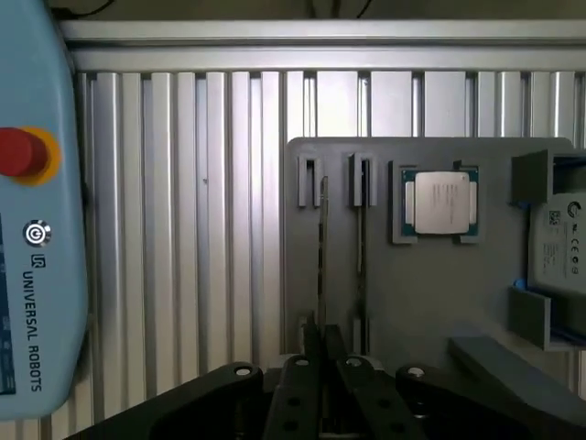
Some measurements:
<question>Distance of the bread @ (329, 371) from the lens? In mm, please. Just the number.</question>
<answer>no bread in view</answer>
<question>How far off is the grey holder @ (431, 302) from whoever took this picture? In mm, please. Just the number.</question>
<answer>259</answer>
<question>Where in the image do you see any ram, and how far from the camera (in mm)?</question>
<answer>(321, 248), 257 mm</answer>
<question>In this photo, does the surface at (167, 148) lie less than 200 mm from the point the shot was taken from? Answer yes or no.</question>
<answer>no</answer>
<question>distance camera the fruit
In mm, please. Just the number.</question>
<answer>can't see any fruit</answer>
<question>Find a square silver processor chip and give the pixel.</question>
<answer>(437, 204)</answer>
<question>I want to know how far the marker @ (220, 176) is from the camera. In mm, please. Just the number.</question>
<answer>not in this picture</answer>
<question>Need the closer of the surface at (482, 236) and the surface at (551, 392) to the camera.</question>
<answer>surface at (551, 392)</answer>
